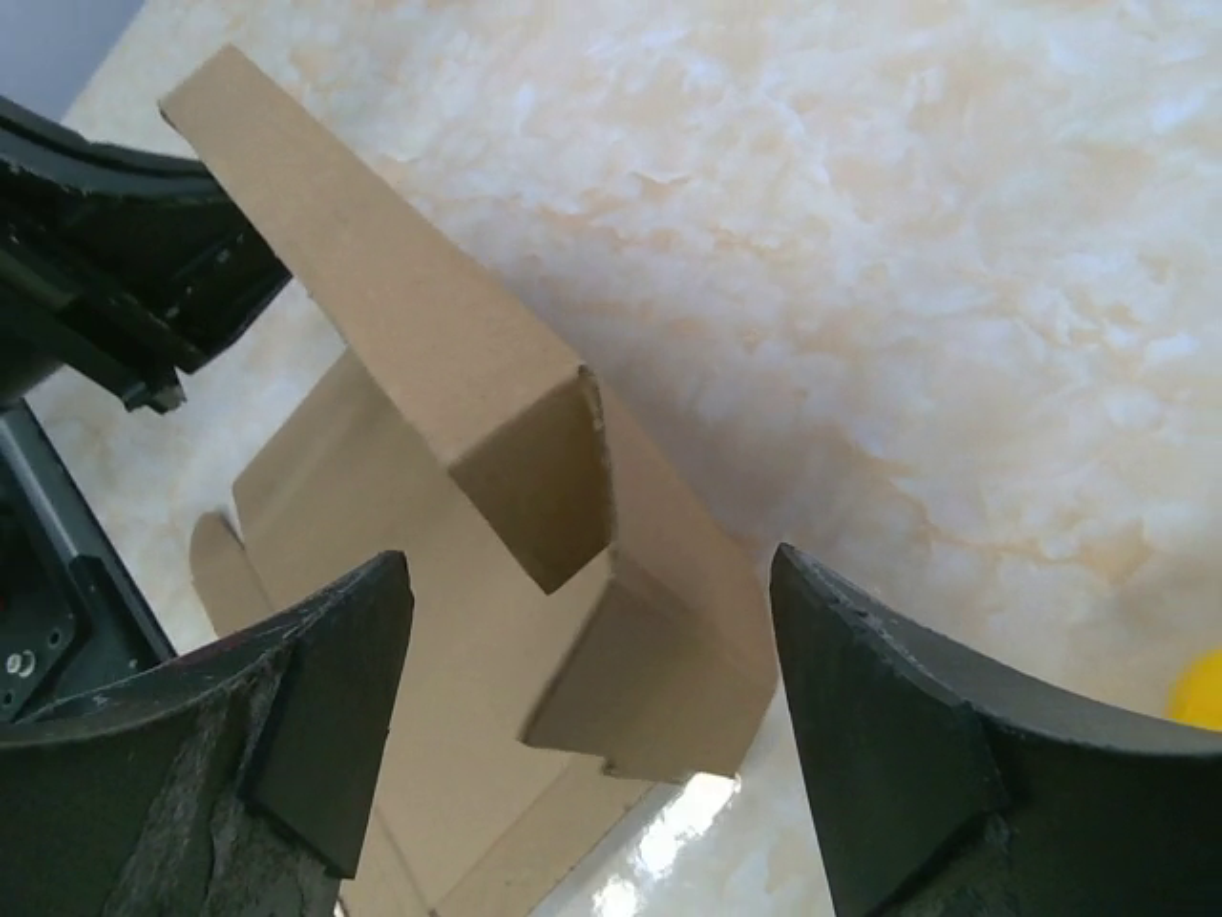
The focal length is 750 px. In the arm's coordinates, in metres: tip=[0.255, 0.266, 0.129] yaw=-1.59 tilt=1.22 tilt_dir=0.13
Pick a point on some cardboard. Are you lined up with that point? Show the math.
Cardboard: pixel (516, 444)
Where the gripper would land, going straight down: (730, 627)
Offset right in the image ~ -0.002 m
Offset up in the image ~ 0.016 m
Image right, in the arm's axes = (cos(yaw), sin(yaw)) = (cos(-1.59), sin(-1.59)) = (-0.019, -1.000)
Image up, in the arm's axes = (-sin(yaw), cos(yaw)) = (1.000, -0.019)
Move = offset right * image right + offset up * image up = -0.002 * (-0.019, -1.000) + 0.016 * (1.000, -0.019) = (0.016, 0.002) m
New position = tip + move = (0.255, 0.266) + (0.016, 0.002) = (0.271, 0.268) m
Length of the move = sqrt(0.016**2 + 0.002**2) = 0.016 m
Lined up (within 0.02 m)? 0.016 < 0.02, so yes
